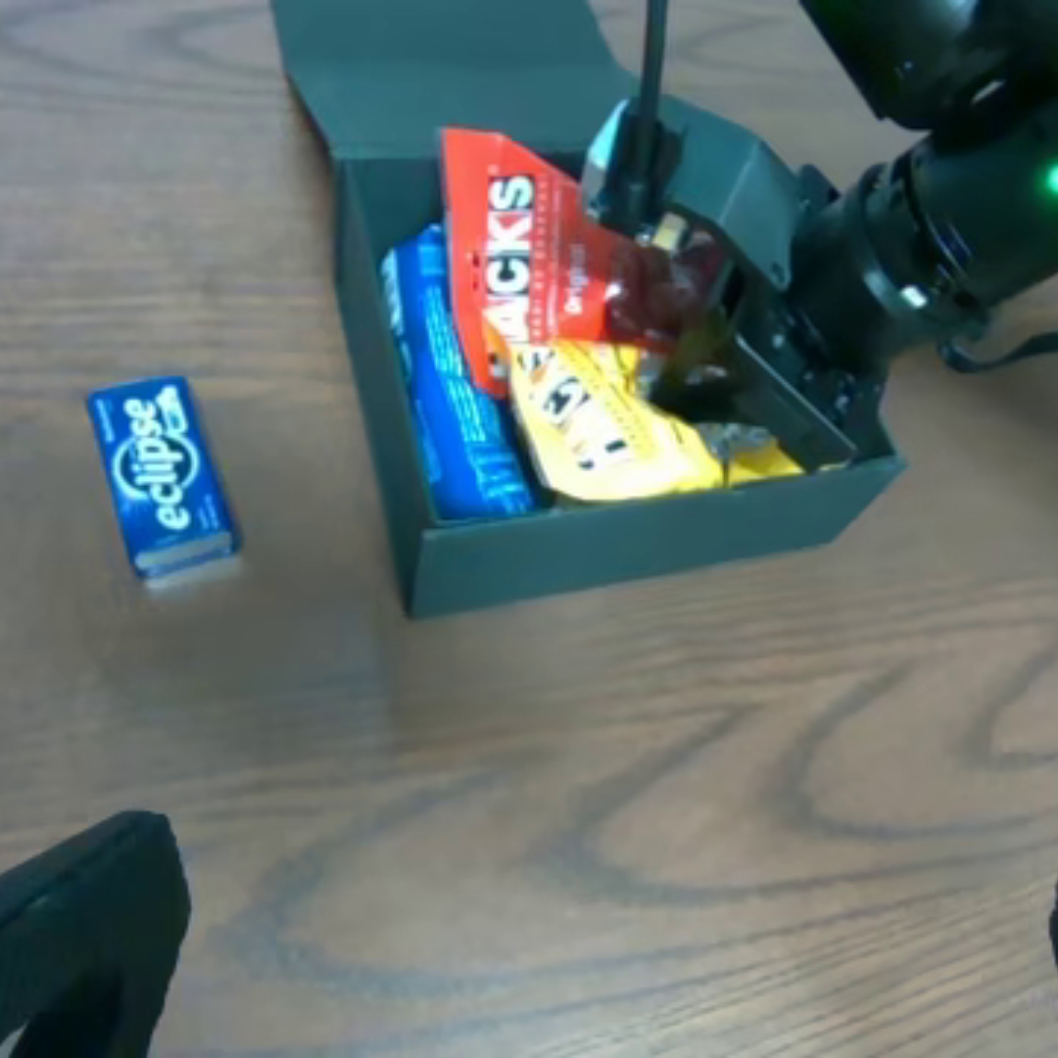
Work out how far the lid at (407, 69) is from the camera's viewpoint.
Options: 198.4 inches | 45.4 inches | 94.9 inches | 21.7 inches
21.7 inches

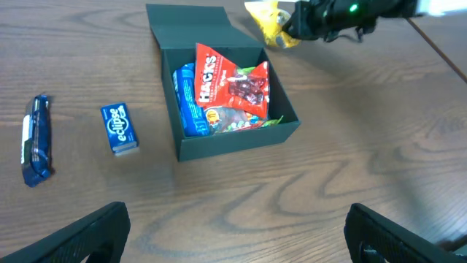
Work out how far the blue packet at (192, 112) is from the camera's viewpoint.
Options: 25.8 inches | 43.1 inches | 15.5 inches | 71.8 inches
15.5 inches

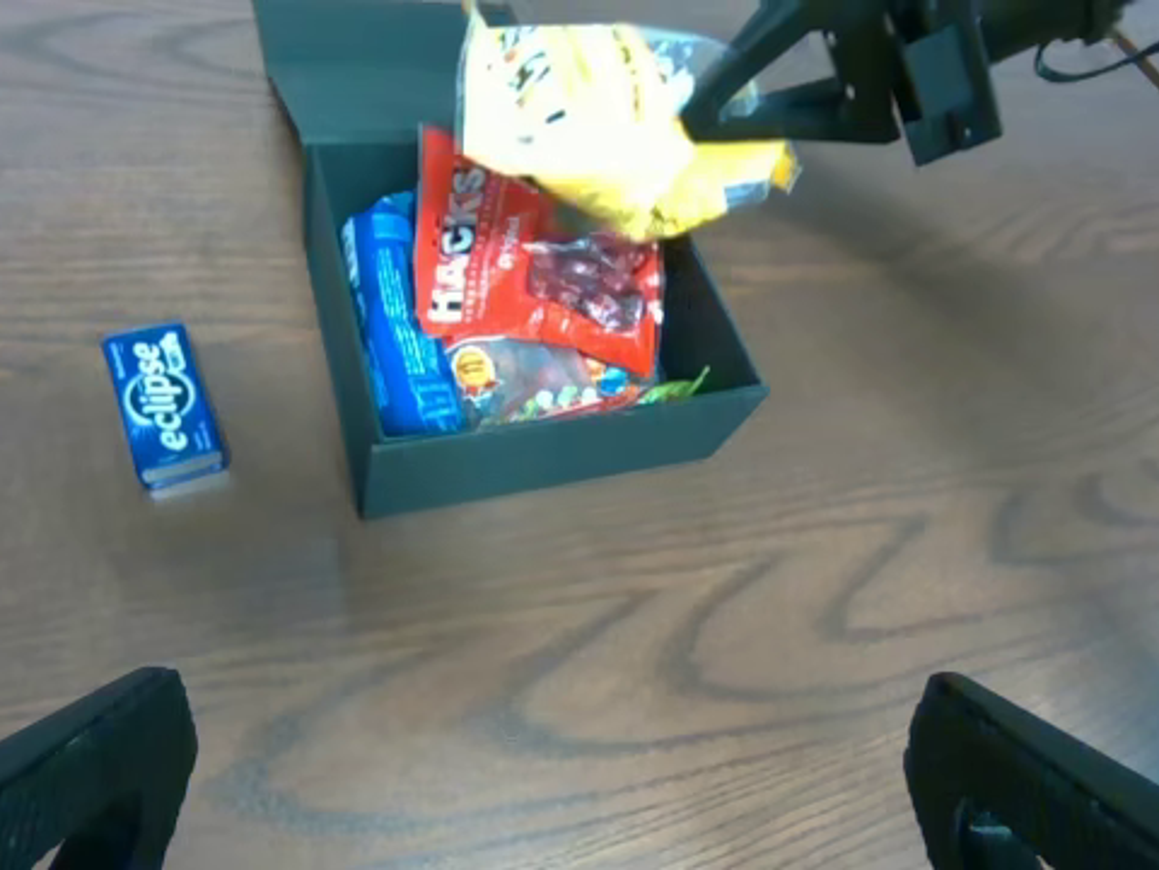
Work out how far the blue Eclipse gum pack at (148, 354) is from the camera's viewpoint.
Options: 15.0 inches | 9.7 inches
15.0 inches

